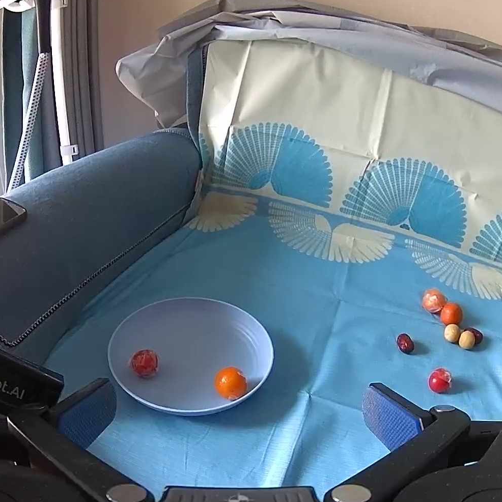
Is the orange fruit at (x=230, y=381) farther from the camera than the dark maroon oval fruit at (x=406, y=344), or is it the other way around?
the dark maroon oval fruit
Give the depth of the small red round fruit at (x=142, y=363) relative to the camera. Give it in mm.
421 mm
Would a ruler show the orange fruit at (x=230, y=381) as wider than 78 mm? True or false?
false
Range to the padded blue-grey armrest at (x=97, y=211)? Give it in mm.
543 mm
